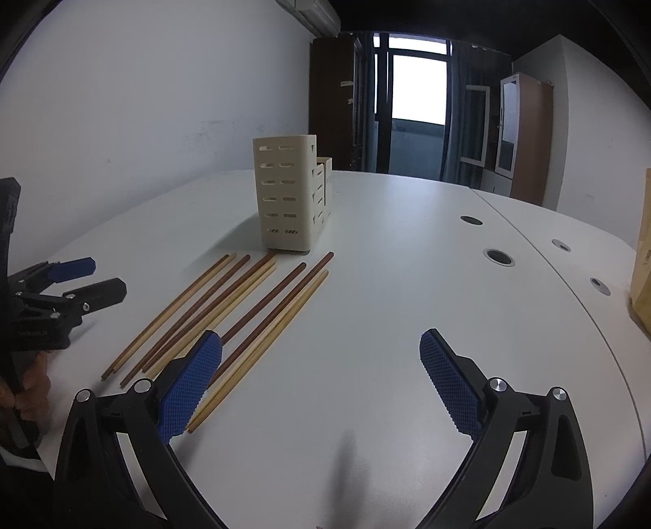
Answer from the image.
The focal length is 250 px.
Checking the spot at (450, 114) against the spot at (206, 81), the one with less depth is the spot at (206, 81).
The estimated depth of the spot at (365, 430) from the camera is 146 mm.
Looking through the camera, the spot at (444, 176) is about 2894 mm away.
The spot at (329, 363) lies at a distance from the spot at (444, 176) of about 3372 mm.
